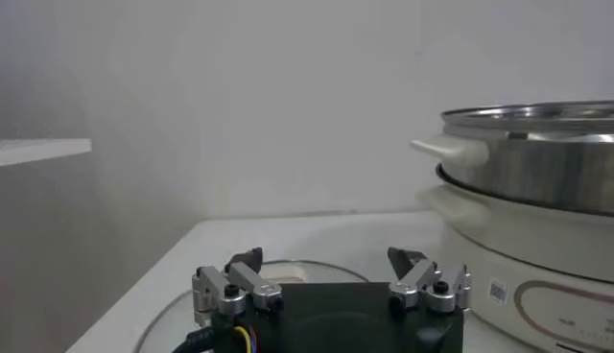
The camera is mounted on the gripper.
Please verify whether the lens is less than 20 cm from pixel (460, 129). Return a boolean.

false

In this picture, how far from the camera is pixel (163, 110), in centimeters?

roughly 65.9 cm

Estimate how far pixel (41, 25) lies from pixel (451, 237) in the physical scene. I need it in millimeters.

roughly 837 mm

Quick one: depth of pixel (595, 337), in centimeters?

roughly 25.6 cm

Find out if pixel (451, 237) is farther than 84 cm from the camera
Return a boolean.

false

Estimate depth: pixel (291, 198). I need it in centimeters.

roughly 69.7 cm

